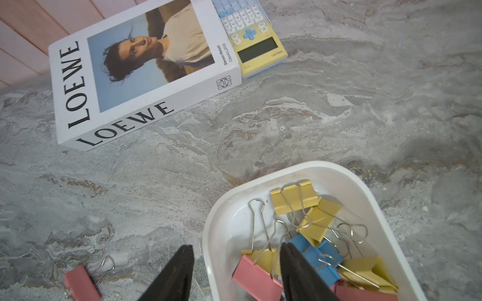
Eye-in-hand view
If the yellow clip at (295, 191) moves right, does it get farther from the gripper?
yes
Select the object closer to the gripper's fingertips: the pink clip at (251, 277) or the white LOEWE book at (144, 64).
the pink clip
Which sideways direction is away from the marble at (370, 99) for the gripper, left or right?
left
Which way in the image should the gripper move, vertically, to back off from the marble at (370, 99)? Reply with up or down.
down
